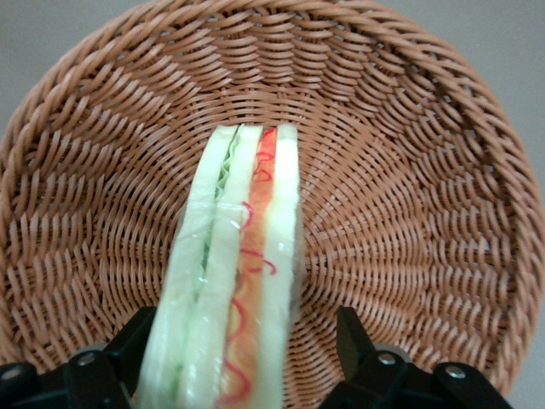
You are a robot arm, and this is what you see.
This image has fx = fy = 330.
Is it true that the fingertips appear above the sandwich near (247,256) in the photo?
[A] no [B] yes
[A] no

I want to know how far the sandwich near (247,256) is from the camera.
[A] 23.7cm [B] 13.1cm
[B] 13.1cm

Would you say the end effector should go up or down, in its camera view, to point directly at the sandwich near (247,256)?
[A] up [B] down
[A] up

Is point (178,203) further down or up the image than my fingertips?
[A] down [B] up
[B] up

